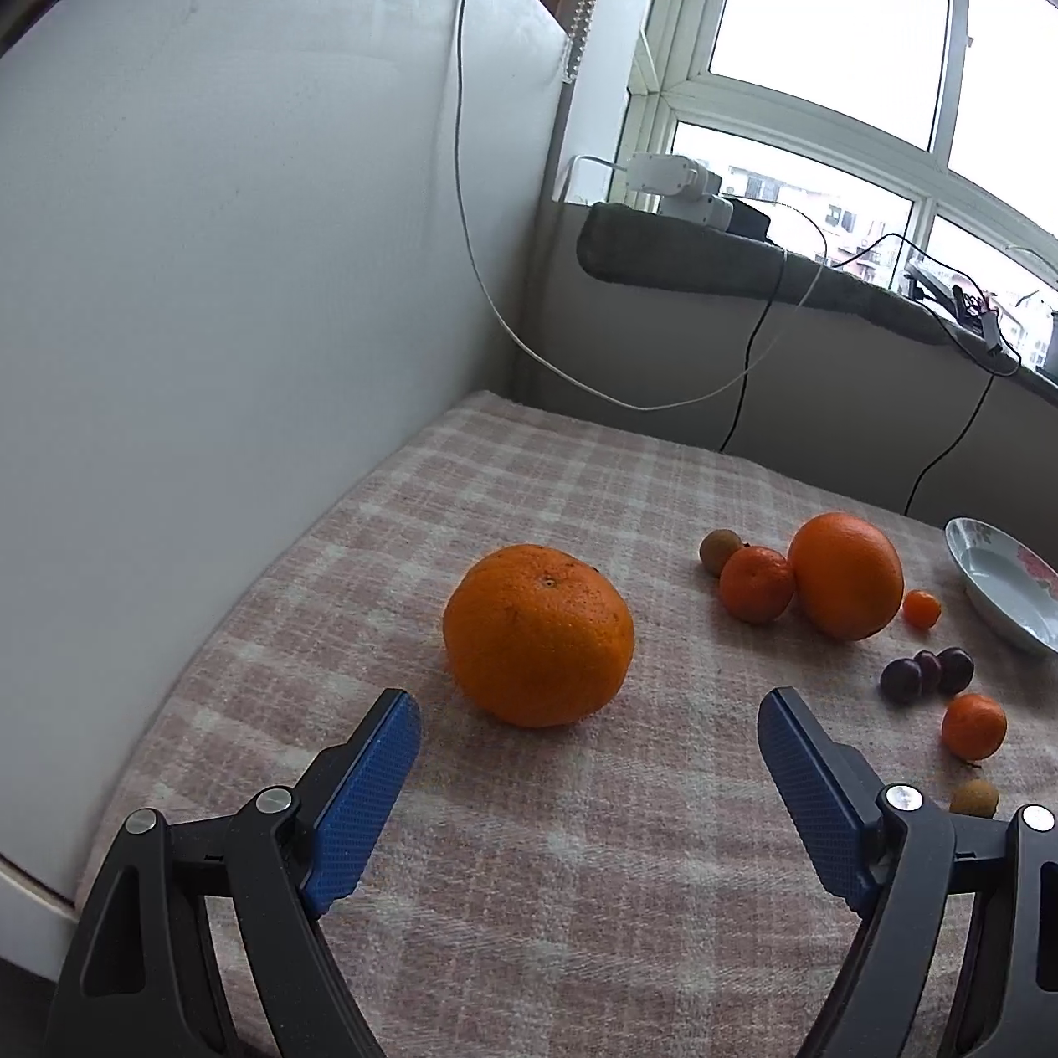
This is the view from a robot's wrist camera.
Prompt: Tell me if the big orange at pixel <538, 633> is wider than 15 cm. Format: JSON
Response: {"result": false}

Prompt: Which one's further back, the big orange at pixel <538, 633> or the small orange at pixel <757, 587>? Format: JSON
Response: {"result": "small orange"}

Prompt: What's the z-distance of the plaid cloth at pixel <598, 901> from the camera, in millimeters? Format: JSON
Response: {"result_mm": 138}

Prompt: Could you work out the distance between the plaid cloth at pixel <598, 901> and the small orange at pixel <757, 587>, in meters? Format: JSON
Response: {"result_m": 0.17}

